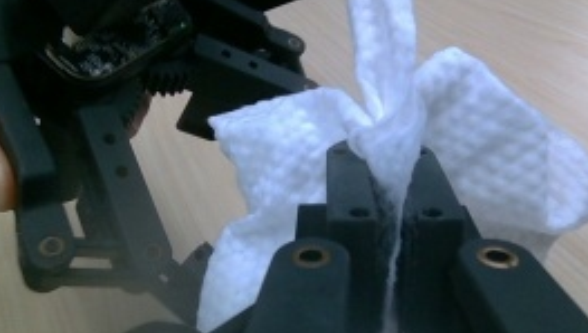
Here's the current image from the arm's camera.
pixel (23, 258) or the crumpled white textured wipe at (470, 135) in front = the crumpled white textured wipe at (470, 135)
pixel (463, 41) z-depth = 42.7 centimetres
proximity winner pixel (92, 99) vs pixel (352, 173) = pixel (352, 173)
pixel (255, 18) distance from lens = 17.9 centimetres
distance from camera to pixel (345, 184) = 8.5 centimetres
